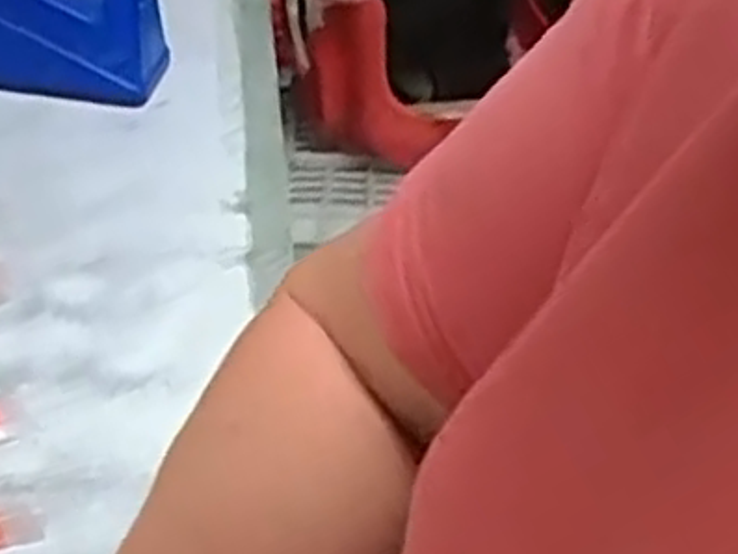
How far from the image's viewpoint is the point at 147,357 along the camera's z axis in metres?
0.65

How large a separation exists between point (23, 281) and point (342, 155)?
0.44 metres

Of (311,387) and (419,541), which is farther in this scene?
(311,387)

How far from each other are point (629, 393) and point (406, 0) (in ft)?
2.75

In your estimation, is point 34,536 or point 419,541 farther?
point 34,536

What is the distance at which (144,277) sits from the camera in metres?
0.70

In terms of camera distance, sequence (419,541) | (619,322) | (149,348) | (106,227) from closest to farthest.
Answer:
(619,322), (419,541), (149,348), (106,227)

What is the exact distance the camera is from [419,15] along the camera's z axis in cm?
104.8

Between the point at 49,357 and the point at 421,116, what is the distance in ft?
1.59

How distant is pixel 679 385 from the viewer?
0.23 metres

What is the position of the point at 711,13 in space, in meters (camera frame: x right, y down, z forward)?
(0.065, -0.051, 0.244)

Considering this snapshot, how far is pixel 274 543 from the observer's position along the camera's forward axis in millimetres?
321

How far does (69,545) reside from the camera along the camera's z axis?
0.55m

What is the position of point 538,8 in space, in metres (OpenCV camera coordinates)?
(0.149, -0.245, 1.123)

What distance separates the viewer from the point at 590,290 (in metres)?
0.24

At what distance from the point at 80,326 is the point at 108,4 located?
27.0 cm

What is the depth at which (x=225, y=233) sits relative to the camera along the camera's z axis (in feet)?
2.42

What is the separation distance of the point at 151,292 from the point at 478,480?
1.501ft

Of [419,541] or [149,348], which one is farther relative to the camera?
[149,348]

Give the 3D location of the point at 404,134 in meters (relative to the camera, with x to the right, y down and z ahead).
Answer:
(0.027, -0.124, 1.046)

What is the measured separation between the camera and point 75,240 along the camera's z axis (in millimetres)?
715

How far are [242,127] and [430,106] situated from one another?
23.4cm

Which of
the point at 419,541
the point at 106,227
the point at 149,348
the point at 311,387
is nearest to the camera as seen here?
the point at 419,541
